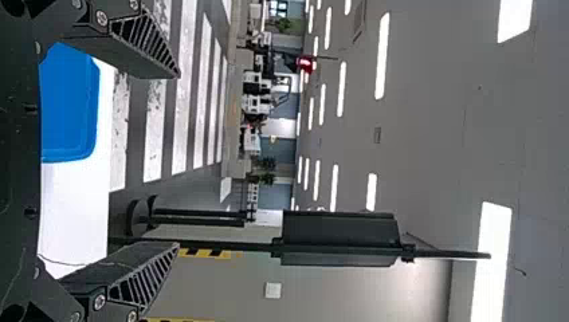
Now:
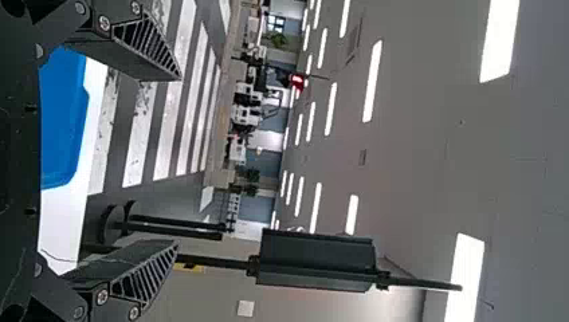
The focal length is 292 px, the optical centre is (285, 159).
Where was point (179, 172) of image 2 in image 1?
[196, 165]
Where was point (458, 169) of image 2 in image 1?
[479, 137]
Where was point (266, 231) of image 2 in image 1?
[287, 212]
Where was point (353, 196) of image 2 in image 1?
[371, 175]
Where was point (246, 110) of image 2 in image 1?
[256, 99]
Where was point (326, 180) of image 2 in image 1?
[343, 161]
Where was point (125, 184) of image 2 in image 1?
[146, 179]
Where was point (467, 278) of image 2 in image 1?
[495, 246]
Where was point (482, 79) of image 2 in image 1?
[500, 40]
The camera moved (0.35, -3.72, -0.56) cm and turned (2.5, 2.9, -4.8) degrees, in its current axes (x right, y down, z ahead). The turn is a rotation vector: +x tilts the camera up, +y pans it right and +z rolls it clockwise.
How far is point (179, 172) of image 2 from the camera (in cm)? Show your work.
Same point in image 1: (196, 165)
Lens distortion: small
With the camera's turn undone = (196, 165) rotated by (-2.5, -2.9, 4.8) degrees = (179, 170)
Parallax in y = 170 - 172 = -2 px, too small to triangulate
Depth by eye ≈ 400.3 cm
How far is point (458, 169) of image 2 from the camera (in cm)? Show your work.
Same point in image 1: (479, 137)
Lens distortion: small
With the camera's turn undone = (479, 137) rotated by (-2.5, -2.9, 4.8) degrees = (459, 165)
Parallax in y = 165 - 169 = -4 px, too small to triangulate
Depth by eye ≈ 237.1 cm
